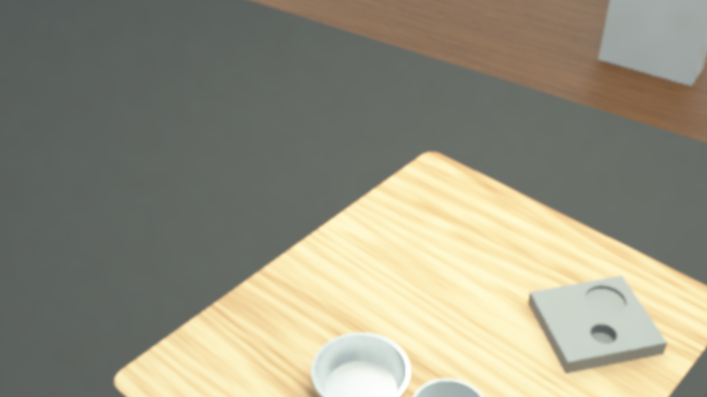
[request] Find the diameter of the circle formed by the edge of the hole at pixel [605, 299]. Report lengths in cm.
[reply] Approx. 3.4 centimeters.
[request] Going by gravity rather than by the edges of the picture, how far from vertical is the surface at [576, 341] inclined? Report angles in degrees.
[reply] Approx. 90 deg.
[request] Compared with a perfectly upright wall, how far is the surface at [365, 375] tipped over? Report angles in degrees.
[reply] Approx. 90 deg.
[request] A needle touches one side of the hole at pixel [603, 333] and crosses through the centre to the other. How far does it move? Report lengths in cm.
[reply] Approx. 2.2 centimeters.
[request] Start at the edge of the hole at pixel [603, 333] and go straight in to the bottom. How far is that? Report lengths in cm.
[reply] Approx. 1.1 centimeters.
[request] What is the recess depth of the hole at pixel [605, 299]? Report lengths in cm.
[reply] Approx. 0.4 centimeters.
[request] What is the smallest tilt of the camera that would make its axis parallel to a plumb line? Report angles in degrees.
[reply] Approx. 51 deg.
